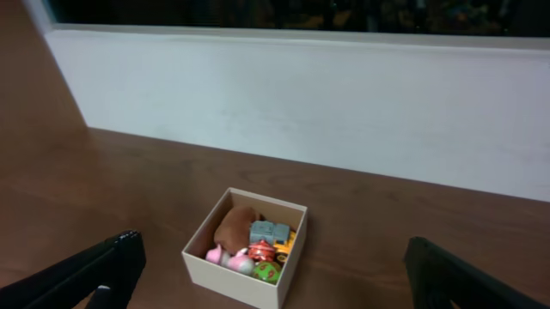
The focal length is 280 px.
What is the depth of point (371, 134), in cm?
73.8
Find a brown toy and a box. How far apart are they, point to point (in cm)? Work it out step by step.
Brown toy: pixel (232, 234), depth ~ 56.1 cm
Box: pixel (260, 294), depth ~ 47.9 cm
Gap across the image ~ 10.0 cm
Depth gap = 56.1 - 47.9 = 8.2 cm
Distance = sqrt(gap across the image**2 + depth gap**2) = sqrt(10.0**2 + 8.2**2) = 12.9 cm
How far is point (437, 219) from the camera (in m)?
0.671
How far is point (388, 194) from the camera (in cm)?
74.5
